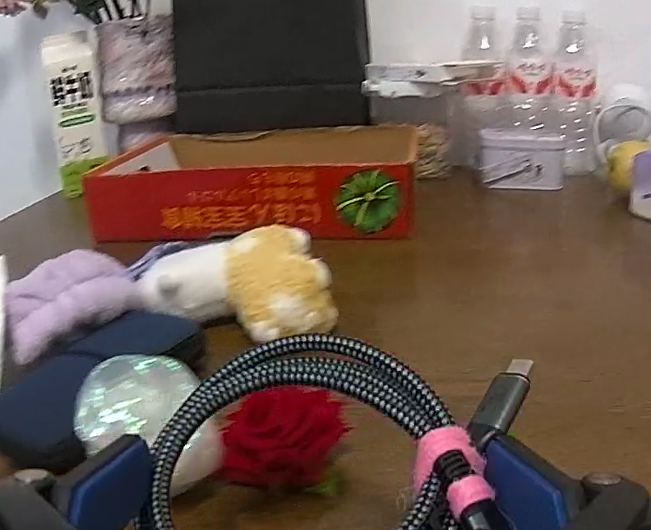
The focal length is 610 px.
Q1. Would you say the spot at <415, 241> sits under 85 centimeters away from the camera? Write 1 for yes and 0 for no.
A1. 1

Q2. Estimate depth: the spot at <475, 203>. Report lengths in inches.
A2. 25.5 inches

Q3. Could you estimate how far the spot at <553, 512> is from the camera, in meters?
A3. 0.096 meters

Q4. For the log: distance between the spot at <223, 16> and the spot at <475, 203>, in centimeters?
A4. 39.4 centimeters

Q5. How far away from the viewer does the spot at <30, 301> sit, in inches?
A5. 13.3 inches

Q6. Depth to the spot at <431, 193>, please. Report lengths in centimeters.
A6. 69.4 centimeters

